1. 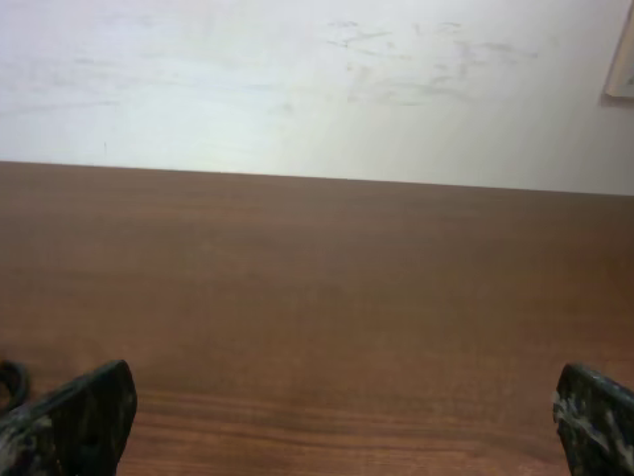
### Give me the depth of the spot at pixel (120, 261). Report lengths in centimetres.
44.3

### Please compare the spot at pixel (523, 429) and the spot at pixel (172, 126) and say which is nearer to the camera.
spot at pixel (523, 429)

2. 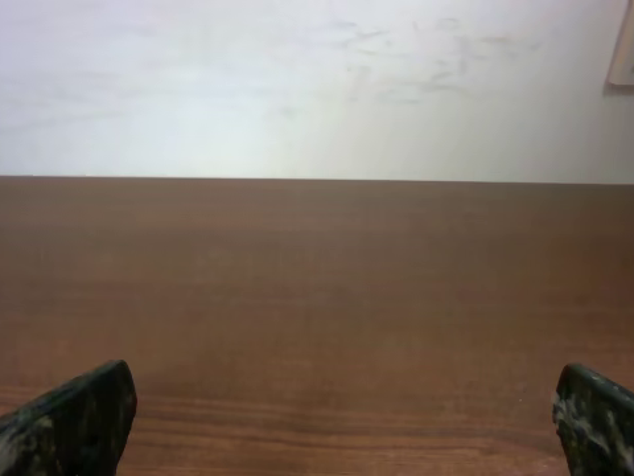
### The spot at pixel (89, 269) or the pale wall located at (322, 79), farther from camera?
pale wall located at (322, 79)

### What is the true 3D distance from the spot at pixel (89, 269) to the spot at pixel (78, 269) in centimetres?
1.1

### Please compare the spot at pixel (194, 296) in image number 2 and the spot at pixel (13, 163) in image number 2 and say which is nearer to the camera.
spot at pixel (194, 296) in image number 2

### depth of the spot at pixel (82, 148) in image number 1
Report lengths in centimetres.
64.1

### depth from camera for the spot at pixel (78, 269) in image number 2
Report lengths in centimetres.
45.2

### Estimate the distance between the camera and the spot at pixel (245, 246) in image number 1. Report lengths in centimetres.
47.1

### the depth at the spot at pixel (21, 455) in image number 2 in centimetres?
6.7

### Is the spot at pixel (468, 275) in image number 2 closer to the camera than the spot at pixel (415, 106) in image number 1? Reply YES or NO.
YES.

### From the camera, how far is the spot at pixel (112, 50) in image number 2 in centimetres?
56.9

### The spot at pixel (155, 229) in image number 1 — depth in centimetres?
50.0

